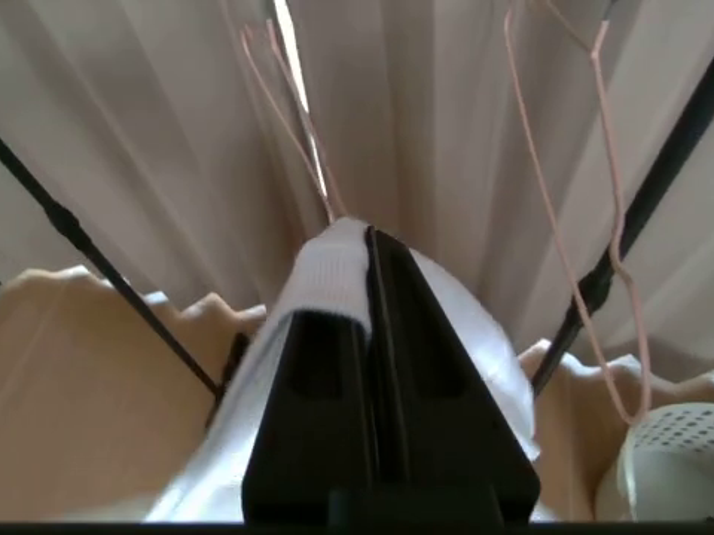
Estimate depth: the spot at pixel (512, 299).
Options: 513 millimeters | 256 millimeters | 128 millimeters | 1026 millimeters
1026 millimeters

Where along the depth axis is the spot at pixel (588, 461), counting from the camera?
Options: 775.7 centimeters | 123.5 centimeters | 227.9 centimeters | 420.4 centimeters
123.5 centimeters

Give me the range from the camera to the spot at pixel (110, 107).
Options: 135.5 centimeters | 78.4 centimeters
78.4 centimeters

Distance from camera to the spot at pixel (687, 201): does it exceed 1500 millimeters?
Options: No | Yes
No

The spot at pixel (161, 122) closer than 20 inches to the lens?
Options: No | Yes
No

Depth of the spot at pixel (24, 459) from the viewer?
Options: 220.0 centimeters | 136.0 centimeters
136.0 centimeters

